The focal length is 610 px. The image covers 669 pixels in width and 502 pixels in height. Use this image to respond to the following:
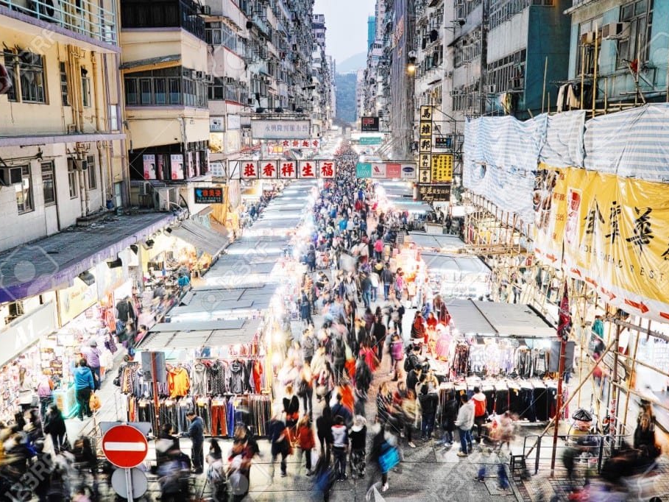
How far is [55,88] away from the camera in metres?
15.4

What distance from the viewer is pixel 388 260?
26.0 metres

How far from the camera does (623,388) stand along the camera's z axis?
9.02 meters

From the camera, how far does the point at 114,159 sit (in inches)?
797

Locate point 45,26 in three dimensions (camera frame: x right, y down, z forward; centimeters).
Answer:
(-599, -466, 1267)

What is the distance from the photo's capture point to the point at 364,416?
12383 millimetres

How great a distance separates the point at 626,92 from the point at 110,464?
12528 millimetres

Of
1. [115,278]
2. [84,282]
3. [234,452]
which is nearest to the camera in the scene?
[234,452]

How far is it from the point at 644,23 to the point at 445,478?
9581 millimetres

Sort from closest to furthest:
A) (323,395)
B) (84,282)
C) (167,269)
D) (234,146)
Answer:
(323,395) < (84,282) < (167,269) < (234,146)

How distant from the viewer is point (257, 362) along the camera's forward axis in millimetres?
12077

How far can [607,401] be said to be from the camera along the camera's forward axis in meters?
12.0

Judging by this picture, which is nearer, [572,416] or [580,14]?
[572,416]

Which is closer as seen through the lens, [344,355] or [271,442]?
[271,442]

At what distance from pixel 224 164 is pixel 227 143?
6.92 m

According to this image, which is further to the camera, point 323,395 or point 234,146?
point 234,146

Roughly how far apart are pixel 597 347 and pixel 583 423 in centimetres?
323

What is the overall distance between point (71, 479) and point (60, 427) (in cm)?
124

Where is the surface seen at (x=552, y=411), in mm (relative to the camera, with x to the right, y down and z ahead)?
(4470, 3284, 12392)

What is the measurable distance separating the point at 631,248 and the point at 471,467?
4843 mm

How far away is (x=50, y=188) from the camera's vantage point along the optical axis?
15.5 meters

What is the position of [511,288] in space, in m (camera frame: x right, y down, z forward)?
(5.52, 1.16, 18.91)

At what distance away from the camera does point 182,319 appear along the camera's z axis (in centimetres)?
1400
